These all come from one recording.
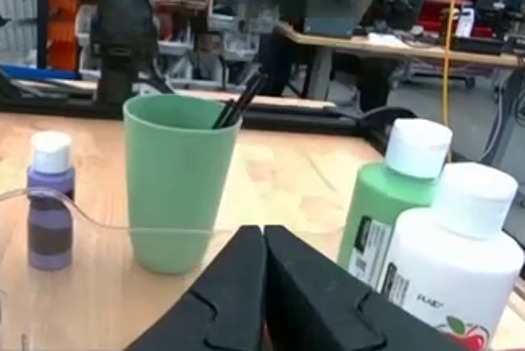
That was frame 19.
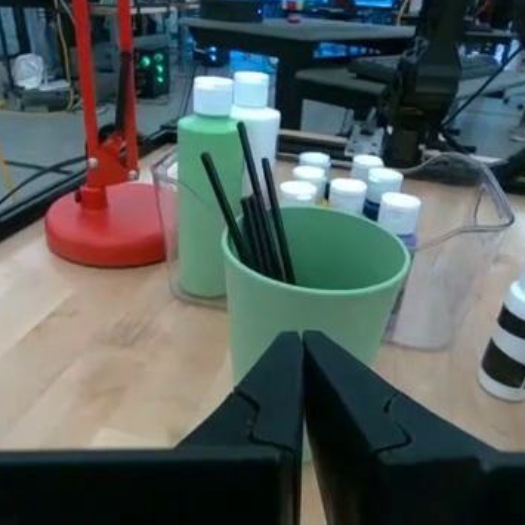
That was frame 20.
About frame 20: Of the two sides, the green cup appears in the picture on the right.
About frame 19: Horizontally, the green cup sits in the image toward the left.
